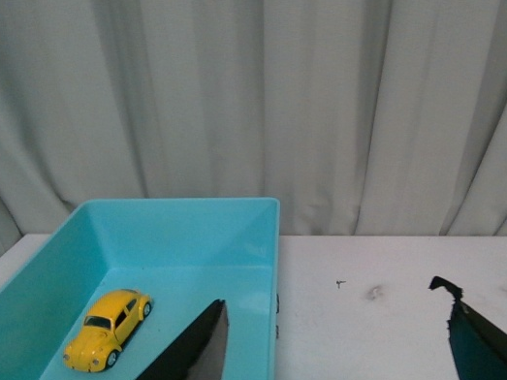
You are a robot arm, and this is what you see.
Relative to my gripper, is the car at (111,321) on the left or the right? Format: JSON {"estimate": "left"}
